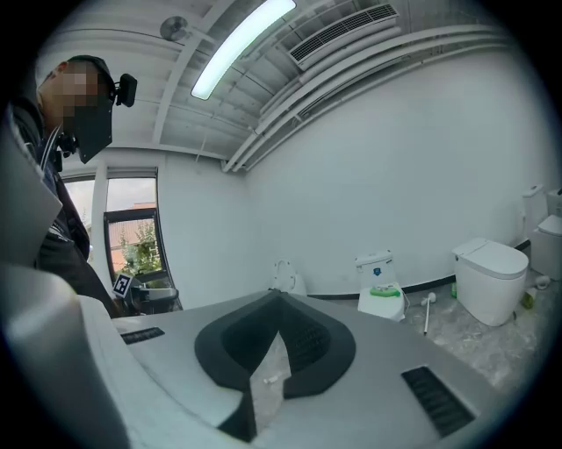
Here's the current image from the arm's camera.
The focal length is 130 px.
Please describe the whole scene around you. You are in a room with plain white walls, a grey floor, exposed ceiling pipes and a long bright ceiling light. White toilets stand along the wall, one with a bright green item on it, and a white-handled tool is on the floor nearby. At the left, a person in dark clothing with gear on their head stands near a window, through which greenery can be seen.
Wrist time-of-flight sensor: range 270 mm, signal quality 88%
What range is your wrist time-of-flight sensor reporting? 270 mm
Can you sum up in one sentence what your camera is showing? A fisheye view over a grey gripper shows a white-walled room with several white toilets along the wall and a person standing at the left.
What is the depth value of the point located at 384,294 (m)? 0.99 metres or so.
